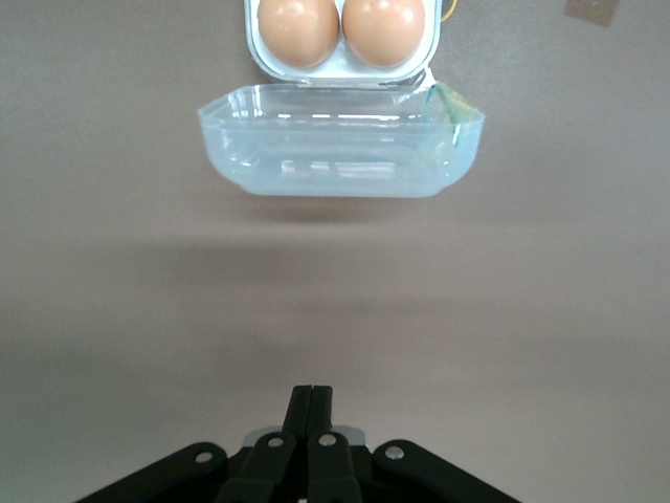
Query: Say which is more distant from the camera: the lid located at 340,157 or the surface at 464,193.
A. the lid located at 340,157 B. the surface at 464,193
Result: B. the surface at 464,193
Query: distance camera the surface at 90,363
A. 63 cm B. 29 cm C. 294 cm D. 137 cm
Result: B. 29 cm
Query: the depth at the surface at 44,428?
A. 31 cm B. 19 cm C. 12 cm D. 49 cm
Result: A. 31 cm
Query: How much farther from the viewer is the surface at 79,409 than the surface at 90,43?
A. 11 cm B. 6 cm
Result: B. 6 cm
